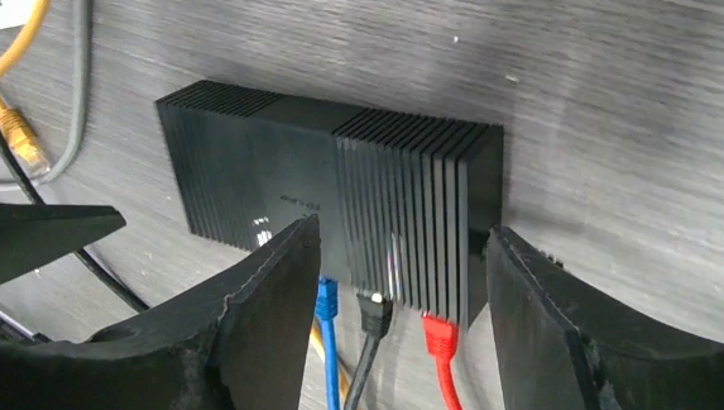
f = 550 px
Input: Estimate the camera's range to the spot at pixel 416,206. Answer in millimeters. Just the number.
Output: 179
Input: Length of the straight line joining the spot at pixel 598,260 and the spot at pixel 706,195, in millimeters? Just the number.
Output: 42
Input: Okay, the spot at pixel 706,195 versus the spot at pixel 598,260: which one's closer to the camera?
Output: spot at pixel 706,195
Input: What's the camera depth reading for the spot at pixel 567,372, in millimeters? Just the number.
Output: 70
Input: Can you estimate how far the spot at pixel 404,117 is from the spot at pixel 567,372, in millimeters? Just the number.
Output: 132
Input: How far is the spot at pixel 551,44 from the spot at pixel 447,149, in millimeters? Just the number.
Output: 44
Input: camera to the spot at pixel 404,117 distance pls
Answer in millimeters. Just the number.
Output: 190
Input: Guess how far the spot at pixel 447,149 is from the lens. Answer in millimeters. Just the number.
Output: 168
